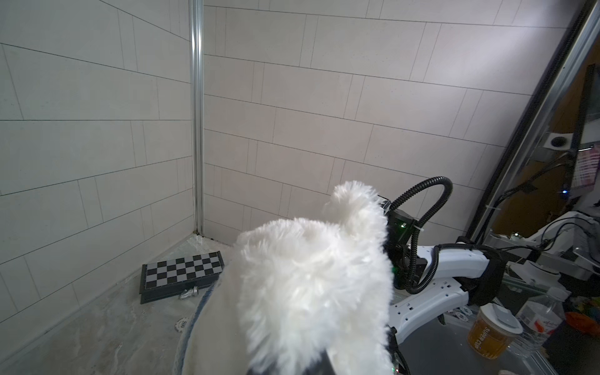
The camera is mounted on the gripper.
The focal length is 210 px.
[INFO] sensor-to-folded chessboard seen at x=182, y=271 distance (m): 0.695
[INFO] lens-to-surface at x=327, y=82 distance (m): 0.675
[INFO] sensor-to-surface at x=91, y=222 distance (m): 0.571
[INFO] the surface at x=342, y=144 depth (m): 0.718
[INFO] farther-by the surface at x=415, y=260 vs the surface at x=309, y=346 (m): 0.304
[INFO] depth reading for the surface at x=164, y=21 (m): 0.627
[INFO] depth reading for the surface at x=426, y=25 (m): 0.564
